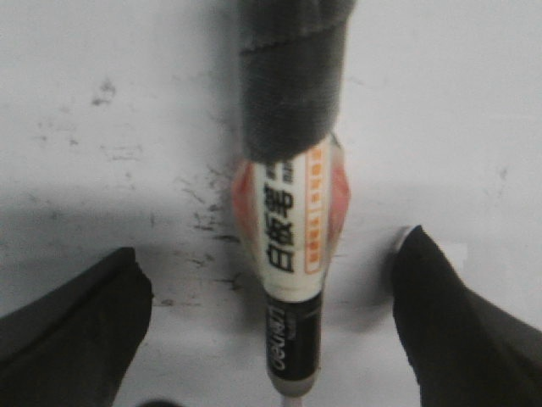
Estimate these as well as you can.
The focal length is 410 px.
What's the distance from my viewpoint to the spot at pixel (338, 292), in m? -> 0.129
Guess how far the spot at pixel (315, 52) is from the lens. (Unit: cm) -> 7.0
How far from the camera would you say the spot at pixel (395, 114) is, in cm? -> 10.0
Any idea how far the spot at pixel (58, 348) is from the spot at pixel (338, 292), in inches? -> 3.2
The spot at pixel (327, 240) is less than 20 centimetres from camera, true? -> Yes
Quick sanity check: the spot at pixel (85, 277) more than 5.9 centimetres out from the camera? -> Yes
